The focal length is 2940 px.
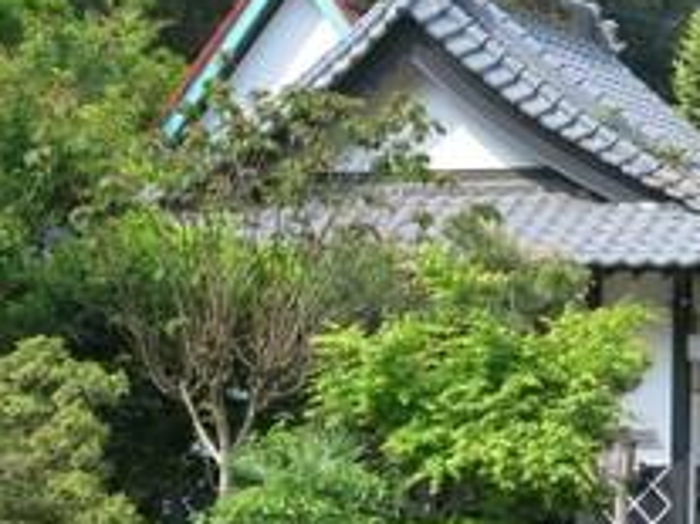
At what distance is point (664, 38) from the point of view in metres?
47.4

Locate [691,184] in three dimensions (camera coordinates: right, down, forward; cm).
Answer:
(310, -71, 2663)

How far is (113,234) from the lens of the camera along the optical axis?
18649 millimetres

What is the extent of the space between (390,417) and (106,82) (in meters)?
7.49

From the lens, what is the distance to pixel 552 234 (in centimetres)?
2614

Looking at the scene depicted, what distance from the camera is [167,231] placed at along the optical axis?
18.7m

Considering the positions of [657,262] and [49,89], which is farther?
[657,262]

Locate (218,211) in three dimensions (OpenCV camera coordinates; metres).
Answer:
(-0.84, -0.33, 18.99)

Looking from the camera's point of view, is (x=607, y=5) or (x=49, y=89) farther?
(x=607, y=5)

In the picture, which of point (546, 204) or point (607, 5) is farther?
point (607, 5)

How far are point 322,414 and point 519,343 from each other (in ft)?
4.21

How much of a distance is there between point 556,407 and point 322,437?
138 cm

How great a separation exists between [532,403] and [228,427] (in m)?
2.78

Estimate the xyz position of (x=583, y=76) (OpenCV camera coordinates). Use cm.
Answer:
(231, -184, 2904)

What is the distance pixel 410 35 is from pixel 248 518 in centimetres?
1141

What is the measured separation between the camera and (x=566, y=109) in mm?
26994

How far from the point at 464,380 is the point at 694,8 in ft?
101

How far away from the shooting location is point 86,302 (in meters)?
18.8

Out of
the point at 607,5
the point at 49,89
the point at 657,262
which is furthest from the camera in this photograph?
the point at 607,5

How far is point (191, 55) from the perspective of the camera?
45.1 metres

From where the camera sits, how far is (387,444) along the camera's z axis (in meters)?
17.4

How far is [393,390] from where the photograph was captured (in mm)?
17481

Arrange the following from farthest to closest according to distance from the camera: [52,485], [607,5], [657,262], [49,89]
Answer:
[607,5] > [657,262] > [49,89] > [52,485]
